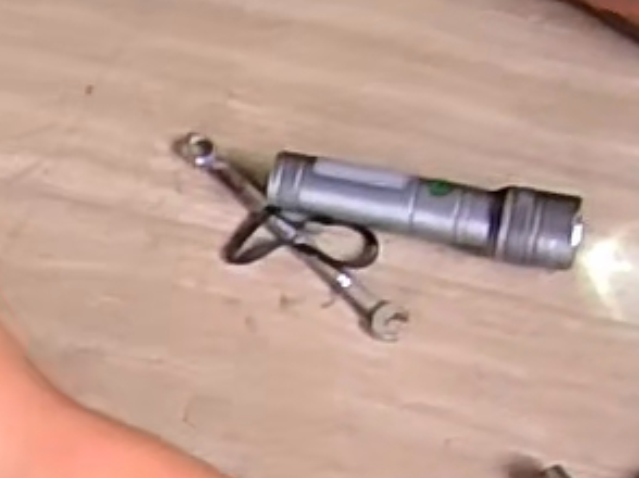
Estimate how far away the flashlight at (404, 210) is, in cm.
63.6
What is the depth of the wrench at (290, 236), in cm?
65.9
